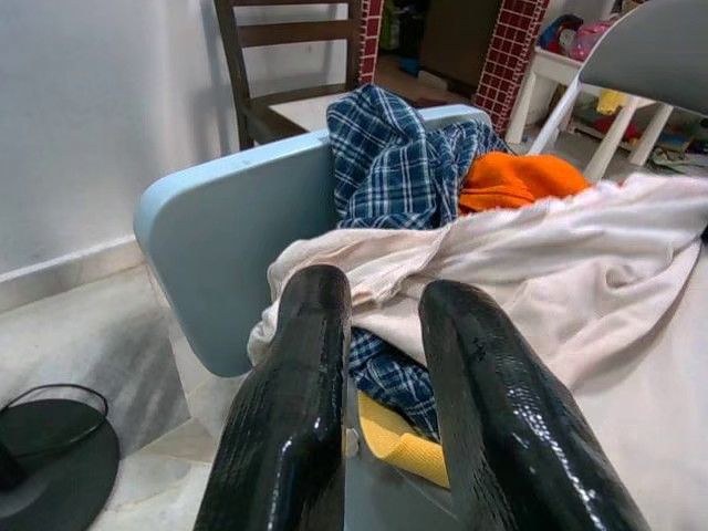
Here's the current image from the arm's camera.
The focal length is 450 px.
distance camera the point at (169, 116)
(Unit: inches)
It's roughly 39 in from the lens.

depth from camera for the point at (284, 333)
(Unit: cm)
About 7 cm.

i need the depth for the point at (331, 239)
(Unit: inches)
Roughly 11 in.

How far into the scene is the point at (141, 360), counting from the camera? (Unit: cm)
Somewhere near 92 cm.

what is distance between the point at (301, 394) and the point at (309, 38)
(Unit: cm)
It comes to 110 cm.

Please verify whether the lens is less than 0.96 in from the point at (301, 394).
Nope.

